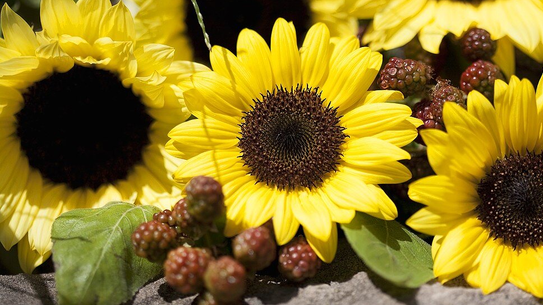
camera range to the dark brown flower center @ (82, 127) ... 379 millimeters
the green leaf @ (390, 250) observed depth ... 339 millimeters
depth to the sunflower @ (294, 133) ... 363 millimeters
